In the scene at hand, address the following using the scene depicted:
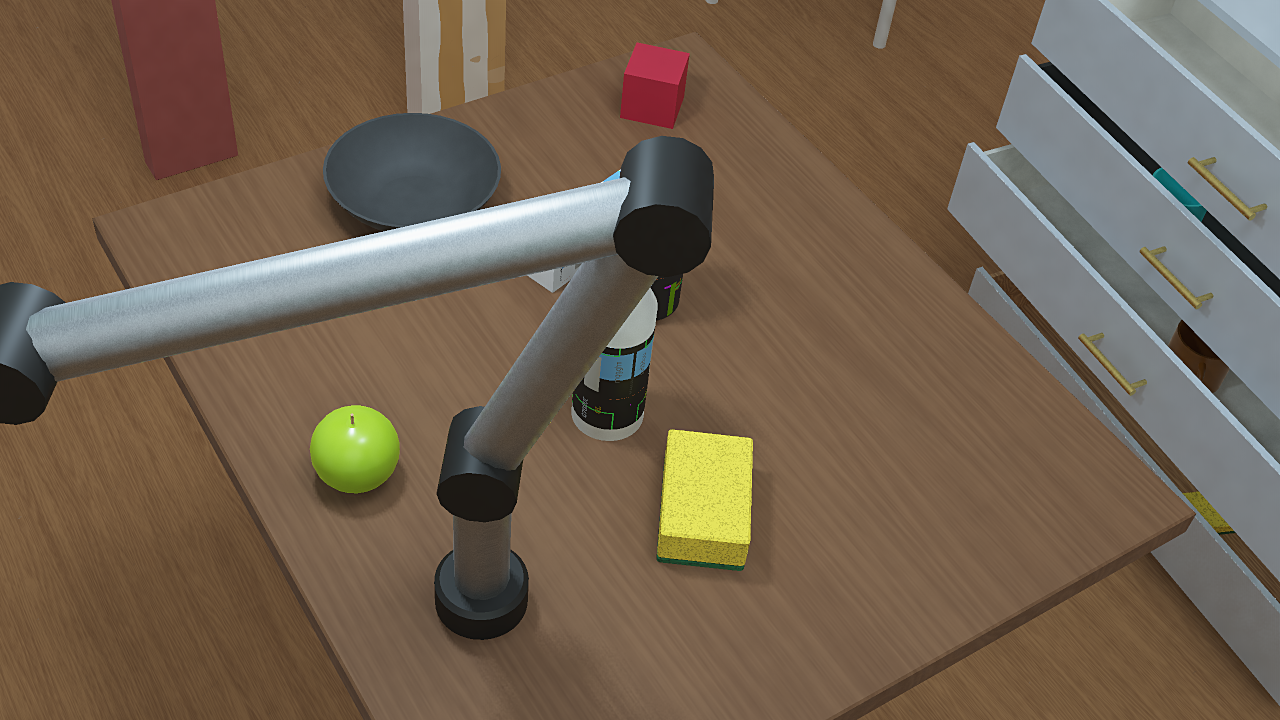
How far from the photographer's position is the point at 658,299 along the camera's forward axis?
133.0 cm

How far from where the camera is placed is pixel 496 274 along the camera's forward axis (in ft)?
2.694

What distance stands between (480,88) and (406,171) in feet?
4.609

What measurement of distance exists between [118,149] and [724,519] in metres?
1.992

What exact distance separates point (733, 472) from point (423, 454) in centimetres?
25.7

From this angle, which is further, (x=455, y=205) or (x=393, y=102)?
(x=393, y=102)

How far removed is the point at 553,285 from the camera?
1.365 m

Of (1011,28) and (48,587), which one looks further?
(1011,28)

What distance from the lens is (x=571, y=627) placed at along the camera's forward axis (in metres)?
1.132

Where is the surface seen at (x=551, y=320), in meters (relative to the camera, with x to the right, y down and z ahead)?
(-0.053, -0.024, 0.898)

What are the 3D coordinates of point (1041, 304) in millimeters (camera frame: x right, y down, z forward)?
(598, -83, 2217)

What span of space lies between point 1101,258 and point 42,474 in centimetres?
166.4

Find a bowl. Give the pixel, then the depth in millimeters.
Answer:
(410,170), 1464 millimeters

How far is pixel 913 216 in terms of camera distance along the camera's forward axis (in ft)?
9.313

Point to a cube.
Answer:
(654, 85)

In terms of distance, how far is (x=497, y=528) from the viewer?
1041mm

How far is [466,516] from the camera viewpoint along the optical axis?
1.011 metres

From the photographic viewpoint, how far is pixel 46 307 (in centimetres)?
82.2

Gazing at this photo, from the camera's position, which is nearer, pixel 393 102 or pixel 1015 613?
pixel 1015 613
